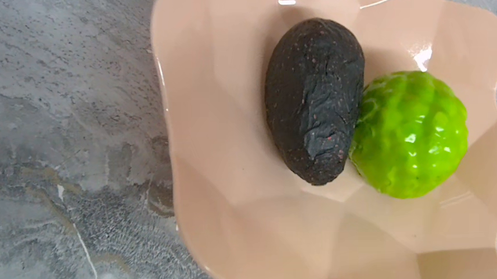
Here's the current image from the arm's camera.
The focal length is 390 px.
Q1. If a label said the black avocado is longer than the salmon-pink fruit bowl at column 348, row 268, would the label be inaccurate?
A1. yes

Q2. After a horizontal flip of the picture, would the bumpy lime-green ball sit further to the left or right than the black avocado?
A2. left

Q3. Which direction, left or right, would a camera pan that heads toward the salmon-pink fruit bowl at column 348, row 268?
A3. right

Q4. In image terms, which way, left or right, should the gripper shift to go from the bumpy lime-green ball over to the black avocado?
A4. left

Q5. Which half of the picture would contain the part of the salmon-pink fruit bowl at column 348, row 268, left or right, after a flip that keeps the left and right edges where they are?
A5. right

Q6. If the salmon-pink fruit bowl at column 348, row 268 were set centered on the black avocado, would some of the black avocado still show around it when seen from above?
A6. no

